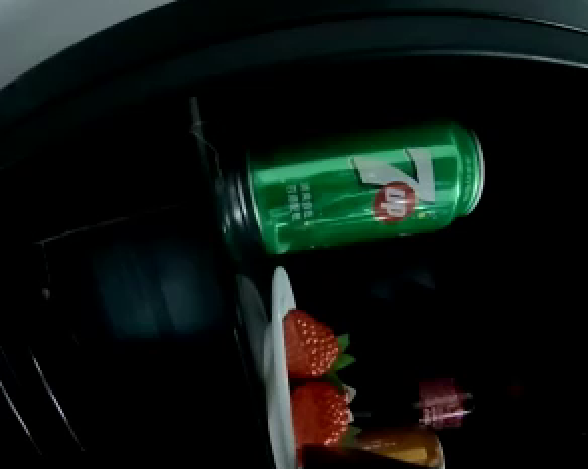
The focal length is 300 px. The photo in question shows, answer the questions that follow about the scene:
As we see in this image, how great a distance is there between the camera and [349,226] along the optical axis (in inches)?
5.28

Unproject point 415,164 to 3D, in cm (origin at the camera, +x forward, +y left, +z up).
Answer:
(12.9, -5.2, 3.1)

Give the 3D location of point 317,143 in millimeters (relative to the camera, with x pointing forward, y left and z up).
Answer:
(129, -10, 39)

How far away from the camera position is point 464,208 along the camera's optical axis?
0.447 ft

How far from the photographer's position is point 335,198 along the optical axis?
0.130 m

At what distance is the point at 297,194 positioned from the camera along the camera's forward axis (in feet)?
0.422

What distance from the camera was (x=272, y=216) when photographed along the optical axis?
0.130m

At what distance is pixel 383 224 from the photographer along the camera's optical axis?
0.442 feet

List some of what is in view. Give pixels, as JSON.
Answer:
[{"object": "plate", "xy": [278, 381]}]

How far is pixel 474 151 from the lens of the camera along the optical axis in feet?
0.432

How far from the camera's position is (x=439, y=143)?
0.425 feet
